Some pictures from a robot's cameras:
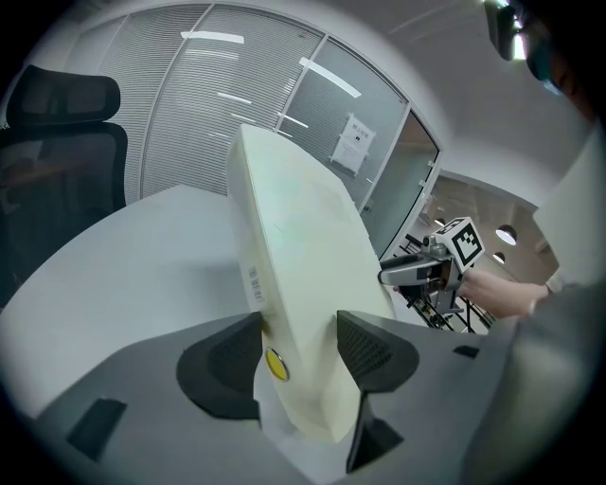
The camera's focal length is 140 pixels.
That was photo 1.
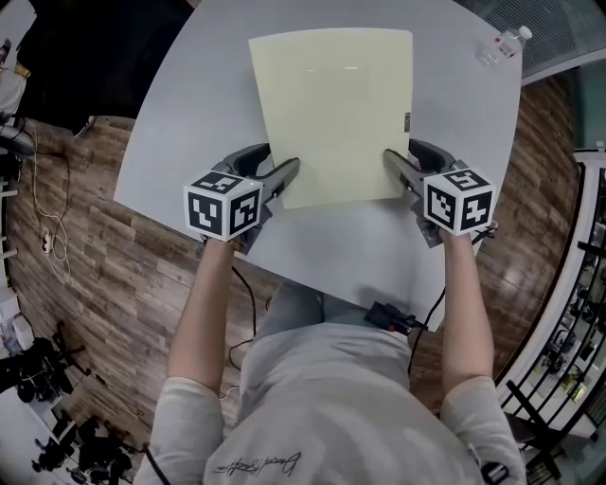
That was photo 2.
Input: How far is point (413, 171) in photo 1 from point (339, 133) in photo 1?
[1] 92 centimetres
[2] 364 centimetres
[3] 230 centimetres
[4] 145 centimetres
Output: 4
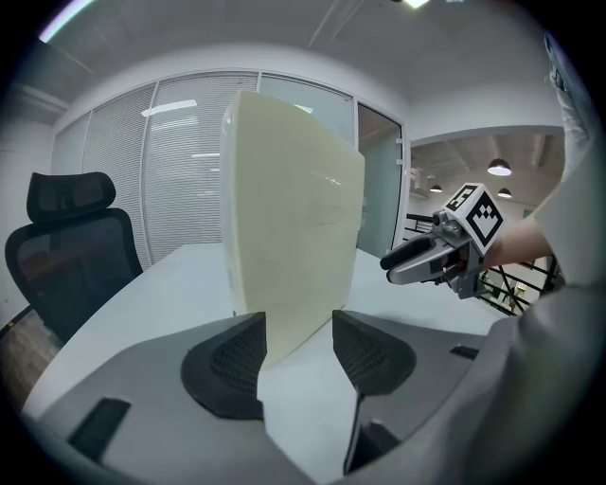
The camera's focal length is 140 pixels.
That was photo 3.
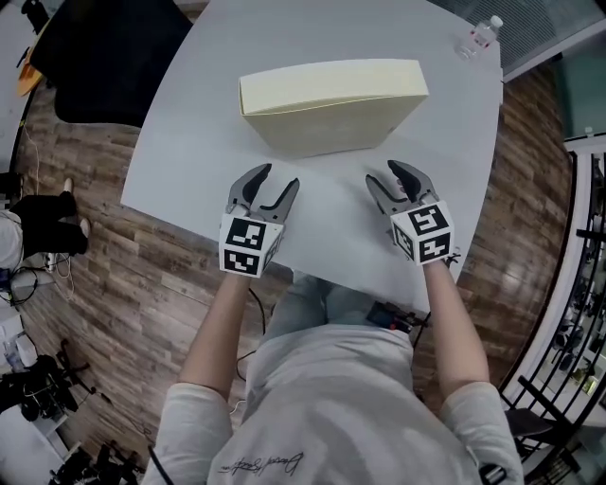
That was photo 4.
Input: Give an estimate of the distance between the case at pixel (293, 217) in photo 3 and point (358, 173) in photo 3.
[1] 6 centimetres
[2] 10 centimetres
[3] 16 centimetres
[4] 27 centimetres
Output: 3
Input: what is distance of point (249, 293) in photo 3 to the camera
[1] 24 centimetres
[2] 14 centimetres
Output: 2
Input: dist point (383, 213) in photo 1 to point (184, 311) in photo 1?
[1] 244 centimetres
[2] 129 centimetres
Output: 1
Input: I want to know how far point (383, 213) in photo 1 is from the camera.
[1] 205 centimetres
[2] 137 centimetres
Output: 1
